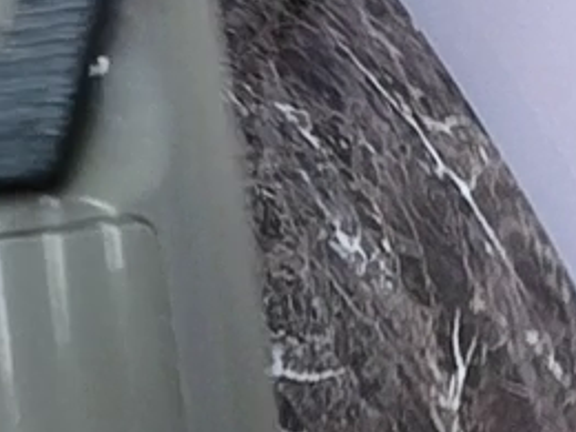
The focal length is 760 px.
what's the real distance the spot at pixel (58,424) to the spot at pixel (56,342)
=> Around 1.0 centimeters, point to point.
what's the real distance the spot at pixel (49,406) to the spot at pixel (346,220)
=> Around 43.5 centimeters, point to point.
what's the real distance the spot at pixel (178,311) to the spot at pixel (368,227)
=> Around 43.6 centimeters, point to point.
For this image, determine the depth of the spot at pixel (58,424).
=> Estimated at 8.3 centimeters.
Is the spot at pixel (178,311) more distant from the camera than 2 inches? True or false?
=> True.
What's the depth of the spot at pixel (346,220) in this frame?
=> Close to 51.3 centimeters.
